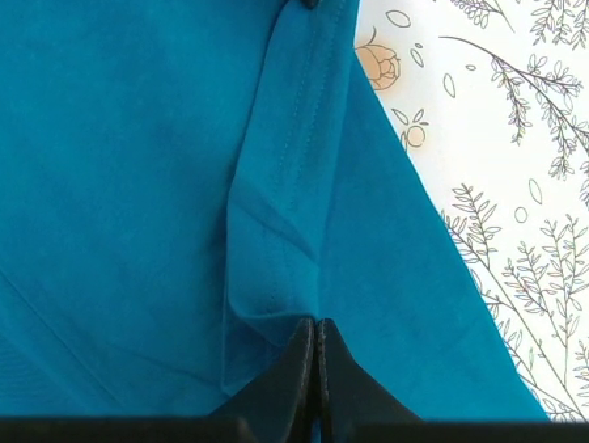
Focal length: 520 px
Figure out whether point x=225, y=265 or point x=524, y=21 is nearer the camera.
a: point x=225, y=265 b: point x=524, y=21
a
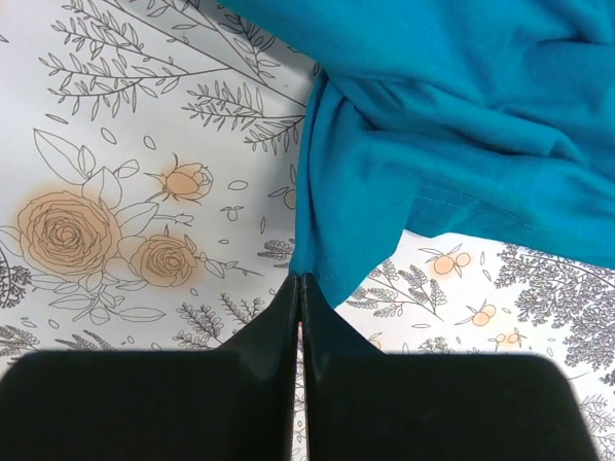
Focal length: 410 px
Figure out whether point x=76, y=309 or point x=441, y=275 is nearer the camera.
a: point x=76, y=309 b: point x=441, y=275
a
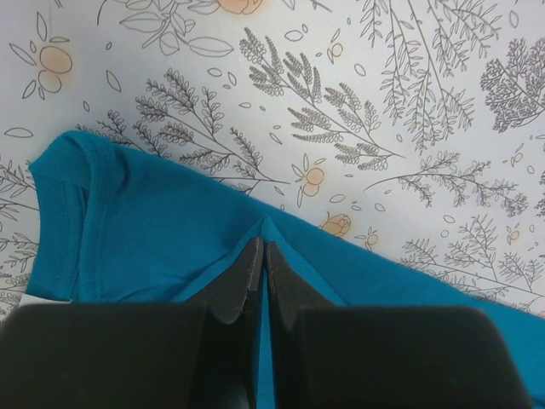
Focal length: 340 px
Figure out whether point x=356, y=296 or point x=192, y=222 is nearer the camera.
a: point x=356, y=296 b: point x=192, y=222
b
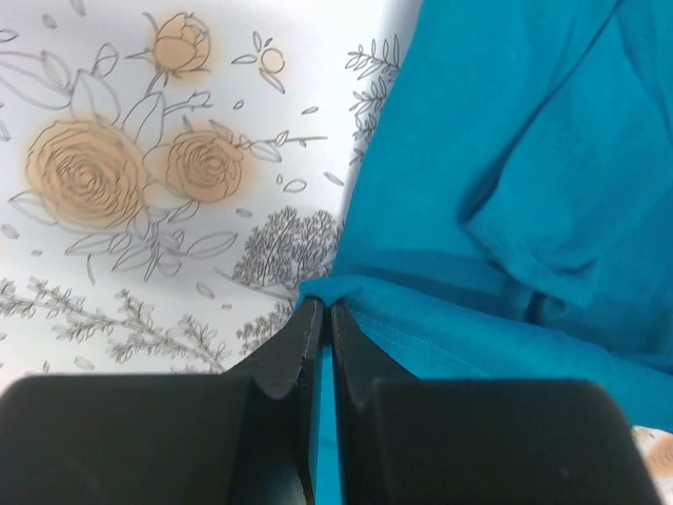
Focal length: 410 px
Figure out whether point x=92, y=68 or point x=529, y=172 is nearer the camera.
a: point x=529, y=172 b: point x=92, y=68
b
